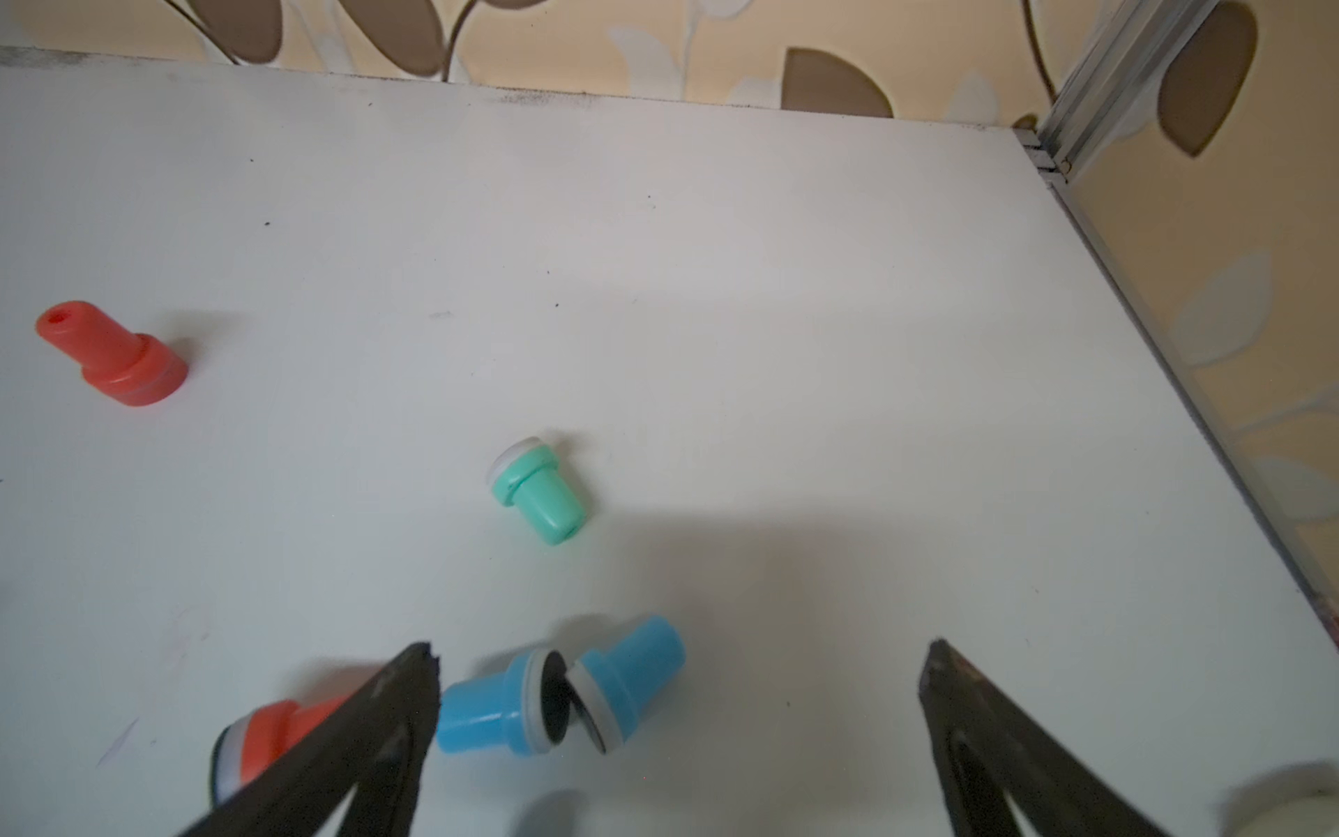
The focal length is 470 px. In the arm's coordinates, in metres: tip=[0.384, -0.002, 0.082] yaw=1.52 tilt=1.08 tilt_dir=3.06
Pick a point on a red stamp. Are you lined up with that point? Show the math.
Red stamp: at (261, 739)
Where the gripper would land if it went straight down: (668, 710)
Error right in the image ≈ -0.108 m
Error up in the image ≈ -0.008 m
Image right, in the arm's axes = (cos(yaw), sin(yaw)) = (cos(1.52), sin(1.52)) = (0.051, 0.999)
Image up, in the arm's axes = (-sin(yaw), cos(yaw)) = (-0.999, 0.051)
Move = error right * image right + error up * image up = -0.108 * (0.051, 0.999) + (-0.008) * (-0.999, 0.051) = (0.002, -0.108) m
New position = tip + move = (0.384, -0.002) + (0.002, -0.108) = (0.386, -0.110) m
Length of the move = sqrt(0.002^2 + (-0.108)^2) = 0.108 m
Lined up (within 0.02 m)? 0.108 >= 0.02, so no
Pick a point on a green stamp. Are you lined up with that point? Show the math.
Green stamp: at (539, 492)
Where the gripper would land if it went straight down: (668, 710)
Error right in the image ≈ -0.048 m
Error up in the image ≈ 0.060 m
Image right, in the arm's axes = (cos(yaw), sin(yaw)) = (cos(1.52), sin(1.52)) = (0.051, 0.999)
Image up, in the arm's axes = (-sin(yaw), cos(yaw)) = (-0.999, 0.051)
Move = error right * image right + error up * image up = -0.048 * (0.051, 0.999) + 0.060 * (-0.999, 0.051) = (-0.062, -0.045) m
New position = tip + move = (0.384, -0.002) + (-0.062, -0.045) = (0.322, -0.047) m
Length of the move = sqrt((-0.062)^2 + (-0.045)^2) = 0.077 m
Lined up (within 0.02 m)? 0.077 >= 0.02, so no
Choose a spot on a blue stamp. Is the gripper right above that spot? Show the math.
Blue stamp: at (492, 714)
Where the gripper would land if it went straight down: (668, 710)
Error right in the image ≈ -0.050 m
Error up in the image ≈ -0.003 m
Image right, in the arm's axes = (cos(yaw), sin(yaw)) = (cos(1.52), sin(1.52)) = (0.051, 0.999)
Image up, in the arm's axes = (-sin(yaw), cos(yaw)) = (-0.999, 0.051)
Move = error right * image right + error up * image up = -0.050 * (0.051, 0.999) + (-0.003) * (-0.999, 0.051) = (0.000, -0.050) m
New position = tip + move = (0.384, -0.002) + (0.000, -0.050) = (0.384, -0.052) m
Length of the move = sqrt(0.000^2 + (-0.050)^2) = 0.050 m
Lined up (within 0.02 m)? 0.050 >= 0.02, so no
